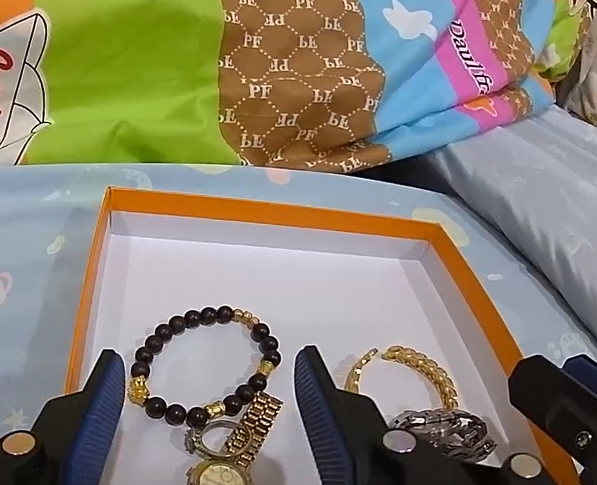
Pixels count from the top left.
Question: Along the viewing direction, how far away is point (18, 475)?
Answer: around 59mm

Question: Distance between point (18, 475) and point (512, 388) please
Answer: around 142mm

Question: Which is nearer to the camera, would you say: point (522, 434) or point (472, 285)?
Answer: point (522, 434)

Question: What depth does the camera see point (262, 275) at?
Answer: around 239mm

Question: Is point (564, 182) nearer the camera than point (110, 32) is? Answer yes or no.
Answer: no

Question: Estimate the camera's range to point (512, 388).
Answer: around 133mm

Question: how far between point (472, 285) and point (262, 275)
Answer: around 123mm

